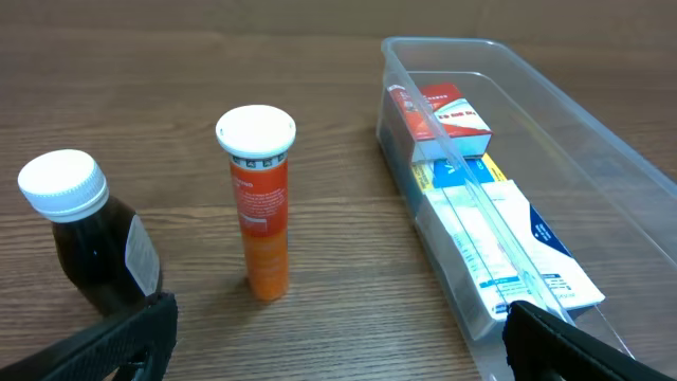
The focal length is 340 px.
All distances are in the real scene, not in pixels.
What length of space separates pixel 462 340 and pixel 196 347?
17.4cm

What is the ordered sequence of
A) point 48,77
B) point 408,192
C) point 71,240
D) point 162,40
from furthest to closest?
point 162,40 → point 48,77 → point 408,192 → point 71,240

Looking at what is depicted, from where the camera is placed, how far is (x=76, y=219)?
15.7cm

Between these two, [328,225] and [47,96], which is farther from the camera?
[47,96]

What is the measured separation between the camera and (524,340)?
8.6 centimetres

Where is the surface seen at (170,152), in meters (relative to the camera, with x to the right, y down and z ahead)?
(-0.164, -0.038, 0.332)

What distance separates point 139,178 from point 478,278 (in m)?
0.289

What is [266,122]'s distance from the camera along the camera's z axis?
0.501 feet

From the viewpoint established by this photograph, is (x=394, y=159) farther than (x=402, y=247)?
Yes

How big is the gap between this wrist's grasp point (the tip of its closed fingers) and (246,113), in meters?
0.100

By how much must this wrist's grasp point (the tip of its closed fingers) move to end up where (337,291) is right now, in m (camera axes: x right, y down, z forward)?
(0.000, 0.038, 0.152)

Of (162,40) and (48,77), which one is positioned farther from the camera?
(162,40)

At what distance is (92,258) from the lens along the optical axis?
17.1cm

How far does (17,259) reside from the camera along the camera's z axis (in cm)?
24.0

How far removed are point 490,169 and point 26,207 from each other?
383 millimetres

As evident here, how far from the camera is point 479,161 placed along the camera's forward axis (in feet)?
0.998

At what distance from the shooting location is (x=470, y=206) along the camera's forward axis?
0.259 metres

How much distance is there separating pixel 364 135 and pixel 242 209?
23.5 centimetres

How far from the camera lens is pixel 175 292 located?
0.771 ft

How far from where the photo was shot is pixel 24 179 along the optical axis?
14.6cm

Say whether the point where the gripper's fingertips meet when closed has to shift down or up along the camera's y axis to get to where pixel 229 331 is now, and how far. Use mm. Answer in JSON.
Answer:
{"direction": "down", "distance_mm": 57}

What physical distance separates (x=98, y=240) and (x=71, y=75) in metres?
0.358

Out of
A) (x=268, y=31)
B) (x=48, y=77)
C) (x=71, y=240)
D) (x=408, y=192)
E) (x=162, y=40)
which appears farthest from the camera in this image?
(x=268, y=31)

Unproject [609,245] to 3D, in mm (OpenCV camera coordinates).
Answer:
(211, 42, 265)

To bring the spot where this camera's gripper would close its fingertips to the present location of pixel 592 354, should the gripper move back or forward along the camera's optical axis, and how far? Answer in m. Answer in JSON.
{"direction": "back", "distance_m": 0.031}

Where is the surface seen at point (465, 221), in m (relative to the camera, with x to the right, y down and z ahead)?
(0.091, 0.022, 0.248)

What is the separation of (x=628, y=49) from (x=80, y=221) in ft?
2.953
